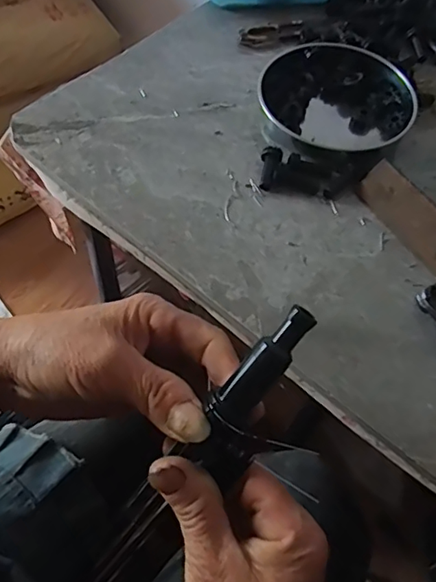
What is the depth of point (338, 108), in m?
0.470
